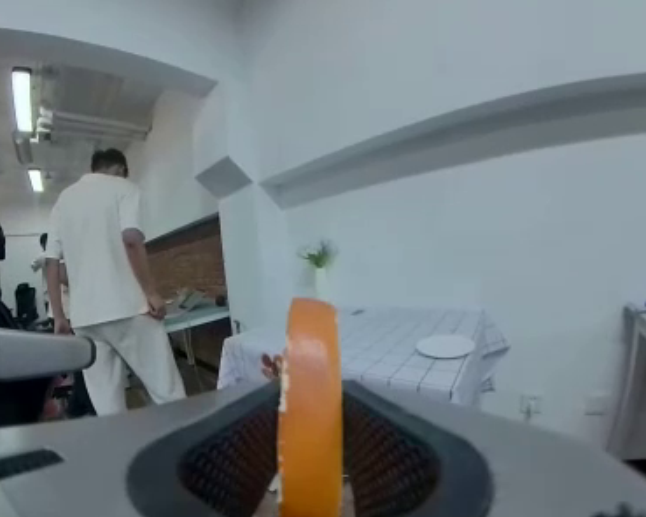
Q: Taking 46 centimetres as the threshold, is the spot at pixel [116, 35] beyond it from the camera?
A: yes
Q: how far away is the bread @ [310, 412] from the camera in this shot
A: approximately 10.0 centimetres
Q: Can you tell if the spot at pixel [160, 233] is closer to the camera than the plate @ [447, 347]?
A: no
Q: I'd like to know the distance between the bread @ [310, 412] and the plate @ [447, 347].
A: approximately 63.6 centimetres
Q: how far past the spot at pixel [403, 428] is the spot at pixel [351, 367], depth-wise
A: approximately 54.3 centimetres
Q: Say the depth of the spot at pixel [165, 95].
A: approximately 223.7 centimetres
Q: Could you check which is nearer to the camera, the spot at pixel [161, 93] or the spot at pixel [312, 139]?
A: the spot at pixel [312, 139]
